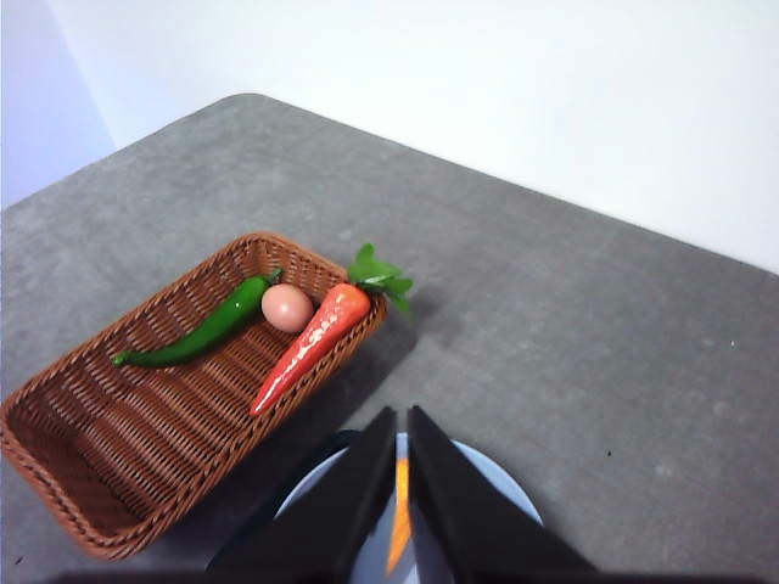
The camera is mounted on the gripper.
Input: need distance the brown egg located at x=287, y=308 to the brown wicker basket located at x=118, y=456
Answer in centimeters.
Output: 18.5
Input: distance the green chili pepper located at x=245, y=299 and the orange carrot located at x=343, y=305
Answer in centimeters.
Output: 12.5
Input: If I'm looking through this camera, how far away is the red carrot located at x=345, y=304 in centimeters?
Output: 46.6
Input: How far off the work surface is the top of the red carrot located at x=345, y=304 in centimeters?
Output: 9.4
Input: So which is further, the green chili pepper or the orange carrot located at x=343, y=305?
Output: green chili pepper
